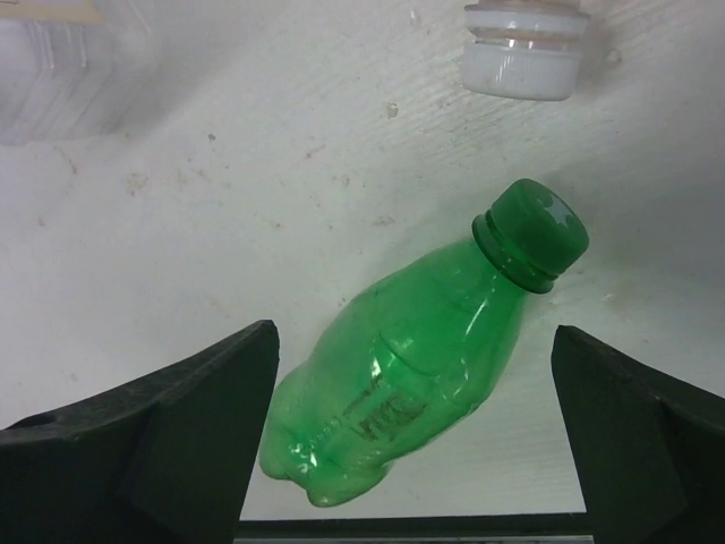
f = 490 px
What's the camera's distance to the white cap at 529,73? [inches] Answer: 4.7 inches
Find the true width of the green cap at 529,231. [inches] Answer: 1.1 inches
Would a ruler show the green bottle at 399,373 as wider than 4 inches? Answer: no
